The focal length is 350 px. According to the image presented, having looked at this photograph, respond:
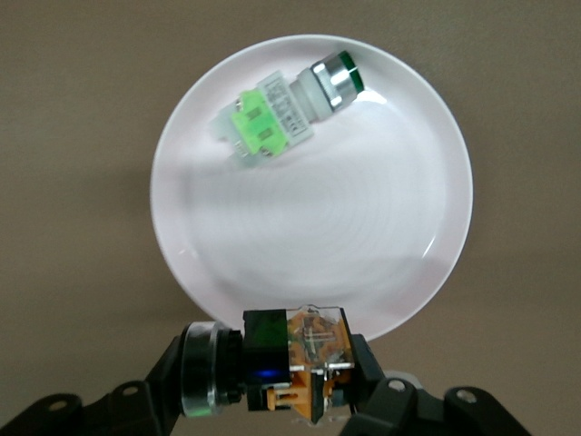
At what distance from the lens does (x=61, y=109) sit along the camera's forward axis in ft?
0.710

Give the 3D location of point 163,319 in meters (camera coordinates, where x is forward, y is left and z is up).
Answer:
(0.249, 0.092, -0.071)

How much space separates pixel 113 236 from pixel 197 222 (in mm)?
61

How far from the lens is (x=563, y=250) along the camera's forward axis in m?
0.217

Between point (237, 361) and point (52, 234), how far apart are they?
0.188 m

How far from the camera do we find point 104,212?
0.760 ft

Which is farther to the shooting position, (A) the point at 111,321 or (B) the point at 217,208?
(A) the point at 111,321

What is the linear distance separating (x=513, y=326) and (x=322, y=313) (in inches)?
6.31

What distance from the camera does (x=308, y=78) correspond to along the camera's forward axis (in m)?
0.178

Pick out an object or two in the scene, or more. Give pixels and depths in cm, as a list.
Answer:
- green-and-grey switch (282, 111): 17.9 cm
- orange switch (303, 356): 12.7 cm

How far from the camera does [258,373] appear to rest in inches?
4.85

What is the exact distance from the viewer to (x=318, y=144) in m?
0.210

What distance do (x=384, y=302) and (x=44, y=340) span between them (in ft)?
0.820

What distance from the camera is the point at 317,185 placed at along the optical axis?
0.217 metres

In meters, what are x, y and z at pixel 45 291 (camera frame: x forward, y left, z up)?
(0.250, 0.177, -0.052)

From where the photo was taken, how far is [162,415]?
4.59 inches

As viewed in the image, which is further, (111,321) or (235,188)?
(111,321)

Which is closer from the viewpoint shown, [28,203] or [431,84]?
[431,84]
